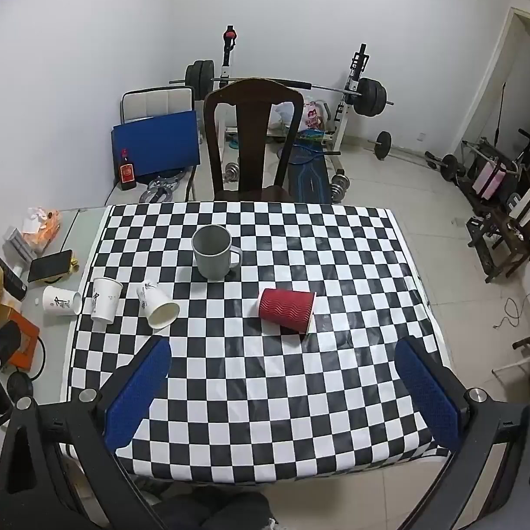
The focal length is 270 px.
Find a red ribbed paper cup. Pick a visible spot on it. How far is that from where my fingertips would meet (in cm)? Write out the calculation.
Where the fingertips would meet: pixel (285, 334), depth ~ 12.9 cm
Red ribbed paper cup: pixel (286, 310), depth ~ 50.5 cm
Ahead = object depth - fingertip depth = 50.5 - 12.9 = 37.6 cm
Right of the fingertips ~ 0.5 cm
Down from the fingertips ~ 5.7 cm
Total distance = sqrt(ahead**2 + right**2 + down**2) = sqrt(37.6**2 + 0.5**2 + 5.7**2) = 38.0 cm
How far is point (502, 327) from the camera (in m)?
1.448
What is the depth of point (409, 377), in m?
0.097
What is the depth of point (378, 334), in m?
0.568
